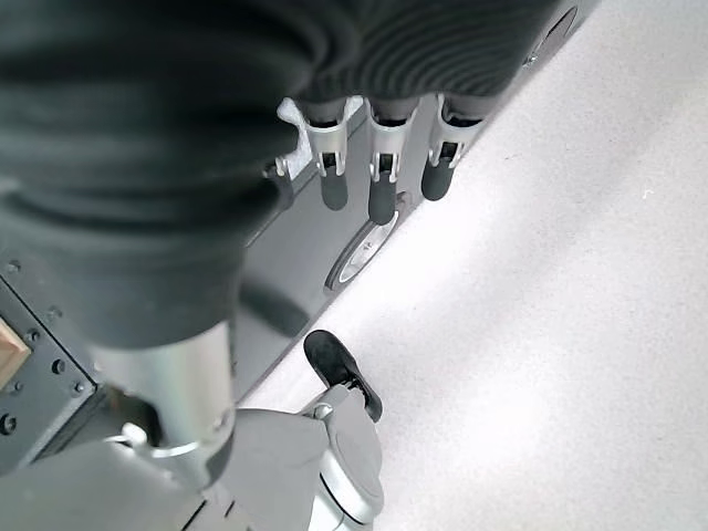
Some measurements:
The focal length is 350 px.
Which object lies further away from the lens, point (378, 40) or point (346, 481)? point (346, 481)
Which object lies further away from the lens, point (474, 500) or point (269, 500)? point (474, 500)
what depth is point (555, 237) at
I need it in cm. 60.5
